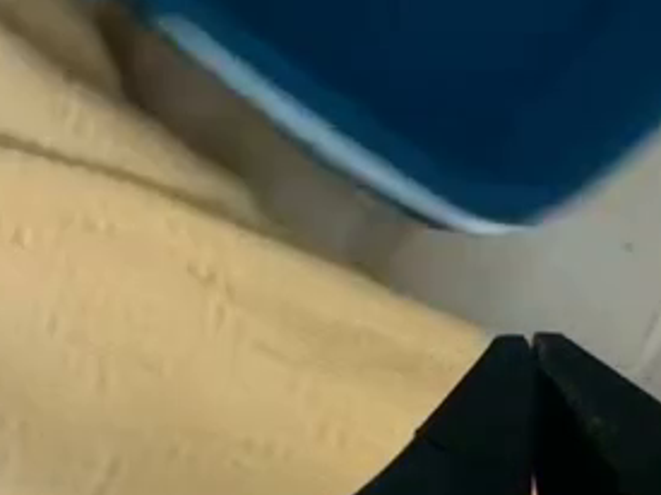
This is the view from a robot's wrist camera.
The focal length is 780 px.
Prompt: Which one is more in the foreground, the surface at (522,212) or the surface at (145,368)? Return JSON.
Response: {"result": "surface at (522,212)"}

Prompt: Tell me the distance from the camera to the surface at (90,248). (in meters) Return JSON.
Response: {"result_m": 0.234}

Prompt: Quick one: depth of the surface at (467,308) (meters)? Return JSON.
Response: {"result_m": 0.263}

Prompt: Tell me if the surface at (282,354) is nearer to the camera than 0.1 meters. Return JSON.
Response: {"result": false}

